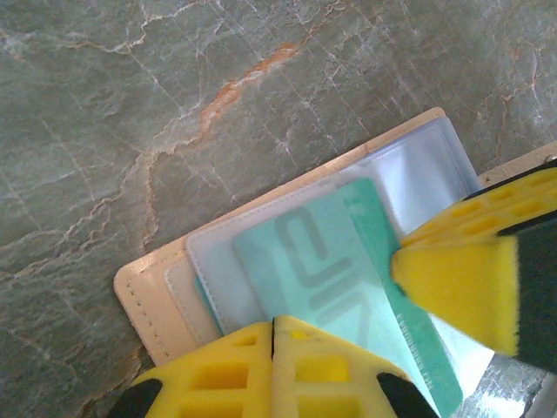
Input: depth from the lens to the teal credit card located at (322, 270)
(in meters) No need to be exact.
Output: about 0.11 m
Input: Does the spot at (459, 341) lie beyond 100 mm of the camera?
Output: yep
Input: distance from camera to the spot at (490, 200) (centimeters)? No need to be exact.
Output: about 12 cm
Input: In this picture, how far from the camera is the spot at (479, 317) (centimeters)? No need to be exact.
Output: about 9 cm
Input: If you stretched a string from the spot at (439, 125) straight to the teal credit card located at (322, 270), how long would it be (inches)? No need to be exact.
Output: about 4 in
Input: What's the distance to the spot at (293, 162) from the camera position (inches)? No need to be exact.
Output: about 5 in
